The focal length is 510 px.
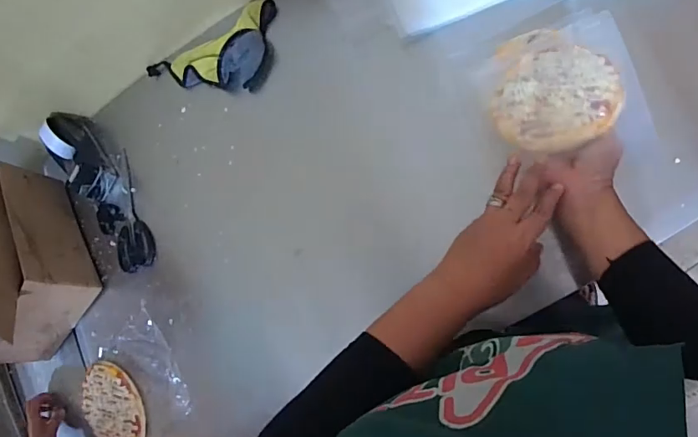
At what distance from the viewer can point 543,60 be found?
20.81 inches

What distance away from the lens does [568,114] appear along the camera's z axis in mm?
477

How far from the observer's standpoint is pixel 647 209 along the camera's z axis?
0.53 metres

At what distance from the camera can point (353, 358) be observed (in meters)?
0.42

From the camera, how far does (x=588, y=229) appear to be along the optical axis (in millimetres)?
425

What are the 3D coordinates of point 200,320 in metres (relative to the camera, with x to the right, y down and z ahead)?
(-0.221, 0.145, 0.711)

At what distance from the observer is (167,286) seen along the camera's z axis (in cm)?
73.8

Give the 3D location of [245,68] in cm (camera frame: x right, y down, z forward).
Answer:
(-16.0, -20.9, 71.8)

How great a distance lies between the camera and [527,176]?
45.5 cm

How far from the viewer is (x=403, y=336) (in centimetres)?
41.0

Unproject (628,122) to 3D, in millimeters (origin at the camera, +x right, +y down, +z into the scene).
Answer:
(321, -111, 523)

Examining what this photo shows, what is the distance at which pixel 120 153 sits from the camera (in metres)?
0.81
